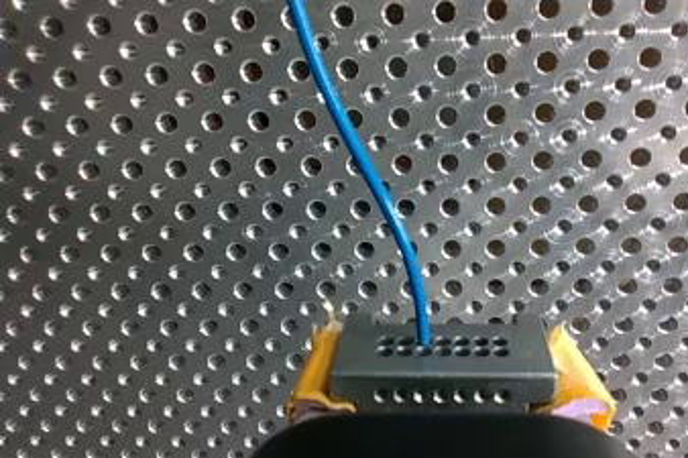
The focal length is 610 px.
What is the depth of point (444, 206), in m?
0.28
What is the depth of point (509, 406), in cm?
12.2
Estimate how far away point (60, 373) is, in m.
0.32
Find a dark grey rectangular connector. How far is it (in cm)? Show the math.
Location: (483, 369)
Opposite edges: (334, 363), (552, 363)
Size in the image = 552 - 334 = 218 px
Physical size ~ 4.3 cm
Depth = focal length * physical size / size in the image = 610 * 4.3 / 218 = 12.0 cm
